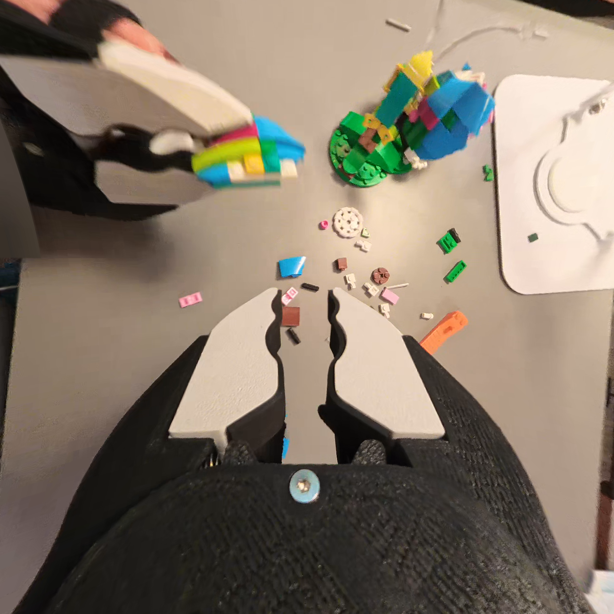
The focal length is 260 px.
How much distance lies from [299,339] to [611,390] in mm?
365

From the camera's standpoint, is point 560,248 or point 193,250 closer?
point 193,250

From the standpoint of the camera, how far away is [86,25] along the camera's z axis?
0.343 ft

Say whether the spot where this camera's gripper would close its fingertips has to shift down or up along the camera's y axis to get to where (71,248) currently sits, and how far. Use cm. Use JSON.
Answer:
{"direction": "up", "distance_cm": 4.0}

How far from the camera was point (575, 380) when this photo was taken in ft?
0.934

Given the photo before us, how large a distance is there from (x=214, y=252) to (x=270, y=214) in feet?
0.200

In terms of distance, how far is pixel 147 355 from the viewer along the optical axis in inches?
8.65

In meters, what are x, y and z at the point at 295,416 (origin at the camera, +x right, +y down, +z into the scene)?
(-0.011, 0.101, 0.239)

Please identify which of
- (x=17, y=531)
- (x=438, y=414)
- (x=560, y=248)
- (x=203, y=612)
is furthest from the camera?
(x=560, y=248)

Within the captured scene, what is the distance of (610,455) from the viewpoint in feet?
0.963

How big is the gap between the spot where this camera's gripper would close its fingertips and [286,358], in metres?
0.110

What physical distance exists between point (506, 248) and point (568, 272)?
7.9 centimetres

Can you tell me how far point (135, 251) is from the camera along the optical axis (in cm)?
21.8

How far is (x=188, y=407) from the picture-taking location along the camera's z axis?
0.227 feet

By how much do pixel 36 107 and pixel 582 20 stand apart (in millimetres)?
504

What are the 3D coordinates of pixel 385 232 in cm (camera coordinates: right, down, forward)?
(7.7, -7.3, 25.2)

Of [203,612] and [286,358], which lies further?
[286,358]

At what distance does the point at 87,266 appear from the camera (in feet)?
0.697

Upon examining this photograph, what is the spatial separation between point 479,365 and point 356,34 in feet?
1.138

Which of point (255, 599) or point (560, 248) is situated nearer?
point (255, 599)

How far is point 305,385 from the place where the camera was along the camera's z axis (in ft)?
0.789

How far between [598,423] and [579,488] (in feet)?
0.245

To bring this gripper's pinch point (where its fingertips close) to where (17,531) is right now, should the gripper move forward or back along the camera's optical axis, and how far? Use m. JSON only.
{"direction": "forward", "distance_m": 0.060}

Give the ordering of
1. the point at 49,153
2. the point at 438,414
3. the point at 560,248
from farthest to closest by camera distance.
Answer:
1. the point at 560,248
2. the point at 49,153
3. the point at 438,414

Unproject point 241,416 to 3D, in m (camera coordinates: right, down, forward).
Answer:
(-0.017, 0.028, 0.067)

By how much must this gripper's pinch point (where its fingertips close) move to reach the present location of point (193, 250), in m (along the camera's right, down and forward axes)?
(-0.099, -0.042, 0.081)

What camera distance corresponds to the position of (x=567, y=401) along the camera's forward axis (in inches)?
11.15
